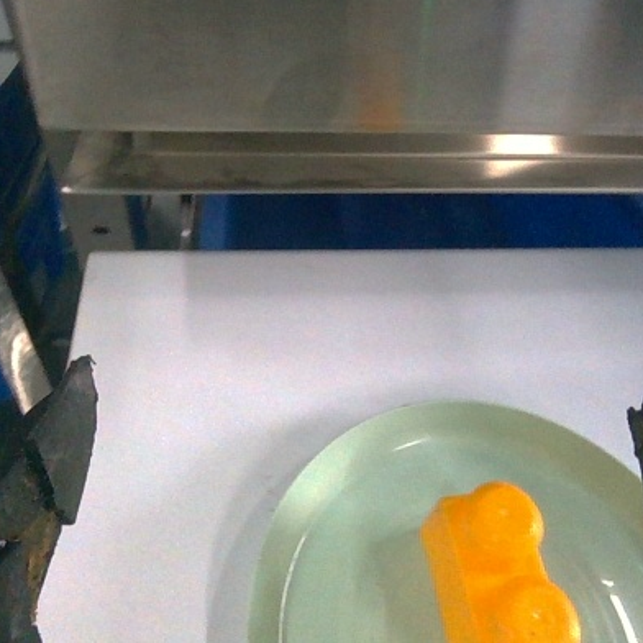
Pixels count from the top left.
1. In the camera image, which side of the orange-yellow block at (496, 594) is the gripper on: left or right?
left
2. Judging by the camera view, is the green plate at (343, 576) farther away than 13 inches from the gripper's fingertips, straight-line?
no
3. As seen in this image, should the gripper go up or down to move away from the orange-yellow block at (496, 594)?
up
